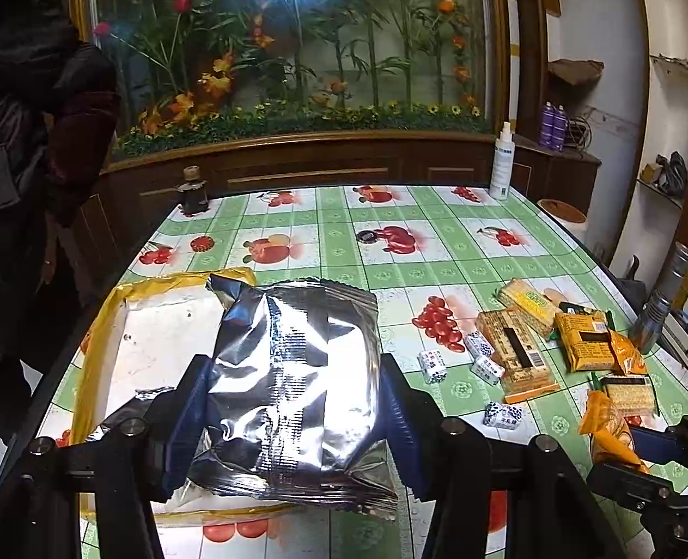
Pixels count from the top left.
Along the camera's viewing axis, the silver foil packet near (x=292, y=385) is 10 cm out.
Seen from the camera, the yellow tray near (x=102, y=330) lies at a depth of 30 cm.
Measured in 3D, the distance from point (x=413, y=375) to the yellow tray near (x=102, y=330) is 34 cm.
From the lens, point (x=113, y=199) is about 122 cm away.
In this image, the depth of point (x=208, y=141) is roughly 122 cm.
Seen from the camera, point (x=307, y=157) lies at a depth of 129 cm.
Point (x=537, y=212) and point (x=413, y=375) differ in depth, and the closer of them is point (x=413, y=375).
